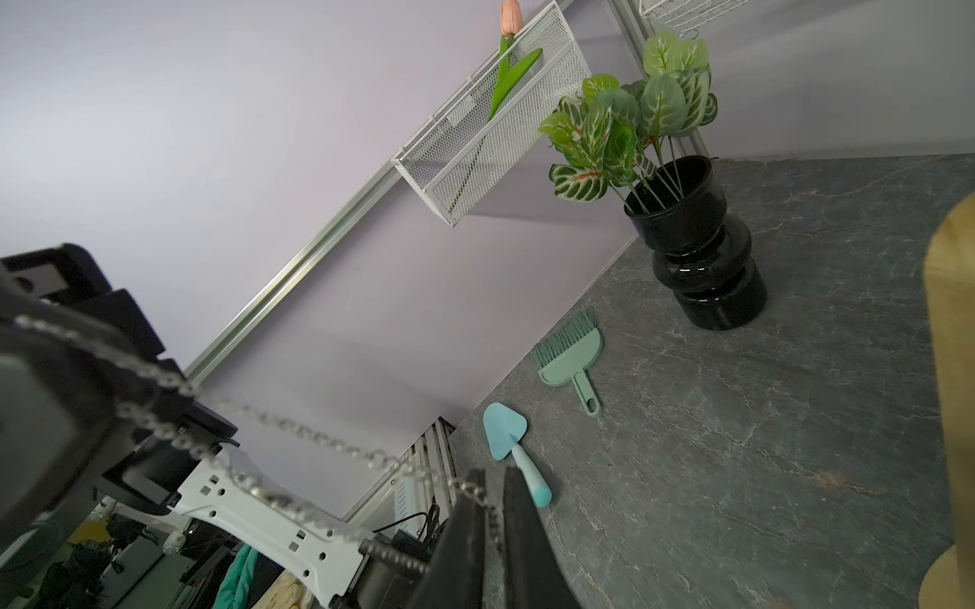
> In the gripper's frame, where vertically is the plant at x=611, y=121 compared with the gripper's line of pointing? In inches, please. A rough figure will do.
3 up
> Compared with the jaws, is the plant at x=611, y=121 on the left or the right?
right
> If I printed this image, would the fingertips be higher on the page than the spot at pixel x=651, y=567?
yes
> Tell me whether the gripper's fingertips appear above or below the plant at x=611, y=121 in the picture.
below
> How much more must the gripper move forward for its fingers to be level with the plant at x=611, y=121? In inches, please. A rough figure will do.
11
